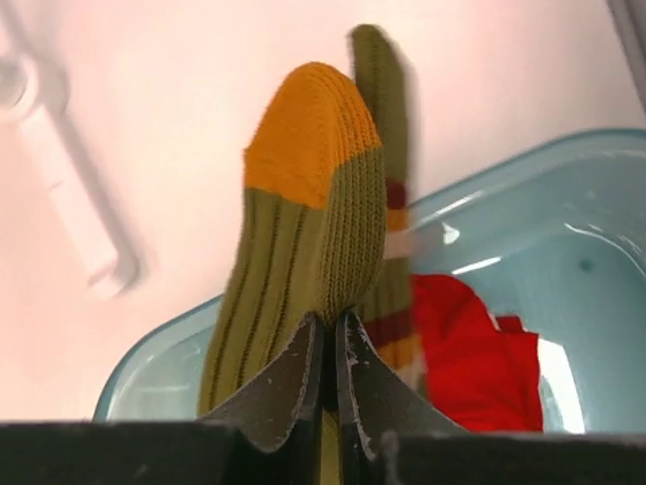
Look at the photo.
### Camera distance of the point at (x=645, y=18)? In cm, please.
32.3 centimeters

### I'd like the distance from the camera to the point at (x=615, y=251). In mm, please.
308 millimeters

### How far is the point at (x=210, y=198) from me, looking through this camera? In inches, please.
15.0 inches

